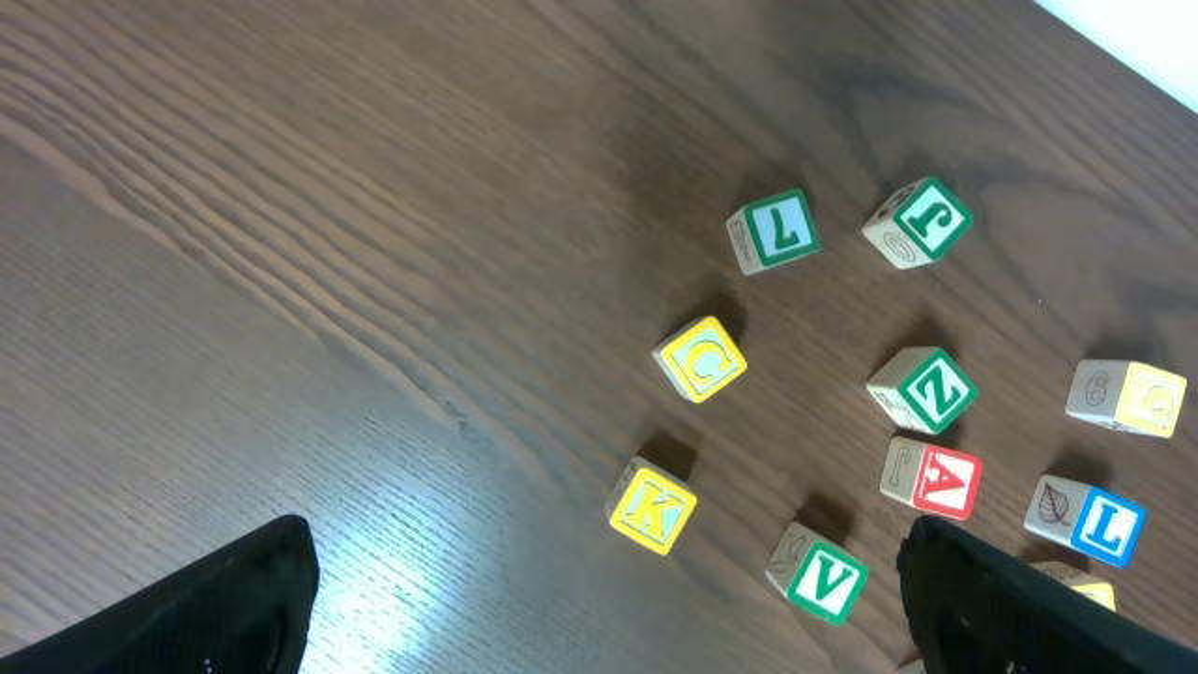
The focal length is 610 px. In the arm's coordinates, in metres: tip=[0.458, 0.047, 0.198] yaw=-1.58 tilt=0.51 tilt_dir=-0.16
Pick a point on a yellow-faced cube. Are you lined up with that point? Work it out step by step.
Yellow-faced cube: at (701, 358)
Where the gripper would land: (566, 427)
Error right in the picture ≈ 0.060 m
Error up in the picture ≈ 0.034 m
Picture right, in the arm's axes = (cos(yaw), sin(yaw)) = (cos(-1.58), sin(-1.58)) = (-0.009, -1.000)
Picture up, in the arm's axes = (-sin(yaw), cos(yaw)) = (1.000, -0.009)
Move = error right * picture right + error up * picture up = 0.060 * (-0.009, -1.000) + 0.034 * (1.000, -0.009) = (0.033, -0.060) m
Target = tip + move = (0.458, 0.047) + (0.033, -0.060) = (0.491, -0.013) m
Length of the move = sqrt(0.033^2 + (-0.060)^2) = 0.068 m
Lined up (within 0.02 m)? 0.068 >= 0.02, so no
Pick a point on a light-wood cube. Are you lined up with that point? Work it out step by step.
Light-wood cube: at (921, 386)
Where the gripper would land: (566, 427)
Error right in the picture ≈ 0.164 m
Error up in the picture ≈ 0.023 m
Picture right, in the arm's axes = (cos(yaw), sin(yaw)) = (cos(-1.58), sin(-1.58)) = (-0.009, -1.000)
Picture up, in the arm's axes = (-sin(yaw), cos(yaw)) = (1.000, -0.009)
Move = error right * picture right + error up * picture up = 0.164 * (-0.009, -1.000) + 0.023 * (1.000, -0.009) = (0.022, -0.164) m
Target = tip + move = (0.458, 0.047) + (0.022, -0.164) = (0.480, -0.117) m
Length of the move = sqrt(0.022^2 + (-0.164)^2) = 0.165 m
Lined up (within 0.02 m)? 0.165 >= 0.02, so no
